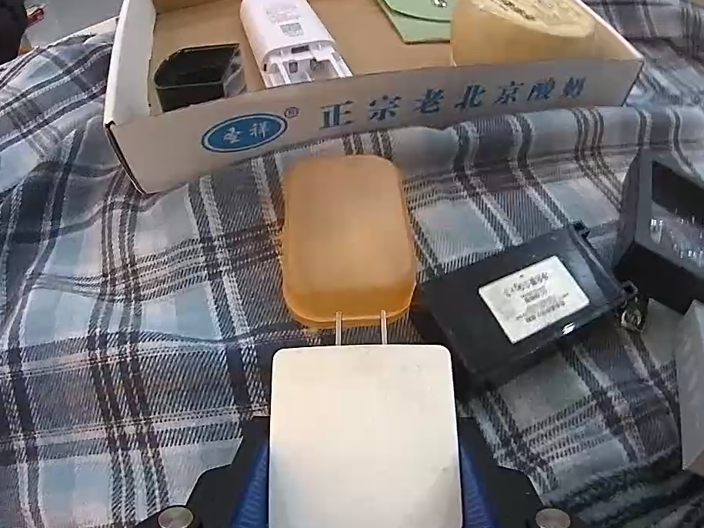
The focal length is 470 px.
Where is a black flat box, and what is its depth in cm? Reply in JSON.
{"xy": [526, 295], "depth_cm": 13.3}
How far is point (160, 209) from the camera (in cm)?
16.4
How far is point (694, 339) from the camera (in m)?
0.12
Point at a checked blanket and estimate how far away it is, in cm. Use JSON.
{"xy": [57, 326], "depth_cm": 12.7}
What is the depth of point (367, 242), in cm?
14.0
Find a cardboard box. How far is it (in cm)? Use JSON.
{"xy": [365, 111], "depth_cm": 16.6}
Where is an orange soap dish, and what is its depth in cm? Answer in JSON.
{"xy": [349, 242], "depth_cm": 13.9}
